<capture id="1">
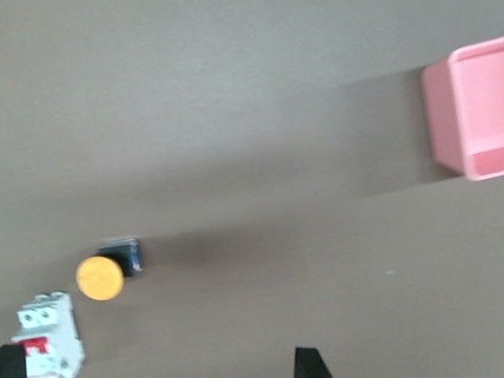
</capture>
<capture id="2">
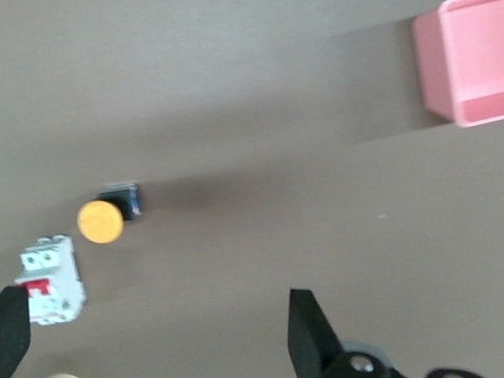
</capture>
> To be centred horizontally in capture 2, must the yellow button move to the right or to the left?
right
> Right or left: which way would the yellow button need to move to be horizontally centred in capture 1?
right
